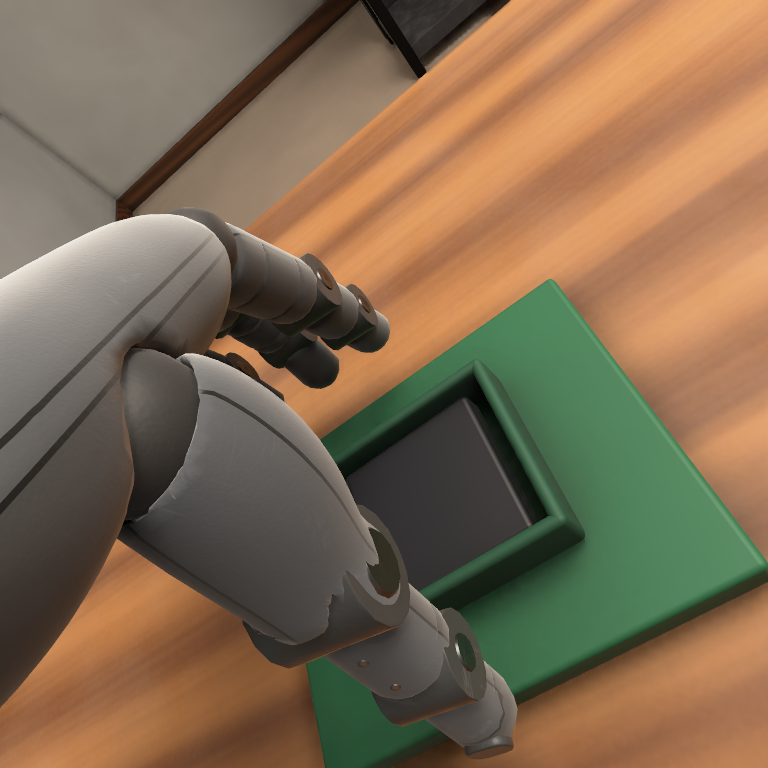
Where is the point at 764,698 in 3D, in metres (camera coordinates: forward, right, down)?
(0.139, 0.085, 0.070)

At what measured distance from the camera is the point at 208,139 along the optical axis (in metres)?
2.739

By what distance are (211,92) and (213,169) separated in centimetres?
34.4

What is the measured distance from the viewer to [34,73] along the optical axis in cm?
240.3

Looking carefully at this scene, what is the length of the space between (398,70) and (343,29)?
0.572m

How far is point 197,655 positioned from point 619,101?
27.3 centimetres

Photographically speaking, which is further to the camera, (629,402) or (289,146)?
(289,146)

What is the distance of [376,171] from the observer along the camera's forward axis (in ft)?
1.060

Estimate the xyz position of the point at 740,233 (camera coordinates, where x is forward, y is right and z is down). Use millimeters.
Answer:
(193, 110, -46)

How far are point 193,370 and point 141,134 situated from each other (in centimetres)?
296.0

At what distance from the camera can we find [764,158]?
20.0cm

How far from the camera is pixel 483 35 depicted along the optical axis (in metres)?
0.324

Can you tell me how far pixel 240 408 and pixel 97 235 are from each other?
4.2 cm

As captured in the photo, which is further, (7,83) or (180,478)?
(7,83)

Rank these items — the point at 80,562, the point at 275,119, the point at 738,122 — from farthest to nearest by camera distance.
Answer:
the point at 275,119
the point at 738,122
the point at 80,562

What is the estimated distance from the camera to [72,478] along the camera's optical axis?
0.067 metres

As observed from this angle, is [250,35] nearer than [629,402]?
No

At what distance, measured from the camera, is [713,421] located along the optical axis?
0.564 feet

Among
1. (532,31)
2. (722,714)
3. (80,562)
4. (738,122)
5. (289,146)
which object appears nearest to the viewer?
(80,562)

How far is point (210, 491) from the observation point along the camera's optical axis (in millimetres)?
84

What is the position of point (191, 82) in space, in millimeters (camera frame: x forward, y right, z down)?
(2576, -795, -1245)

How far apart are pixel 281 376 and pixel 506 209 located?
0.408 feet

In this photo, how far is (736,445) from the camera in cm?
16.6
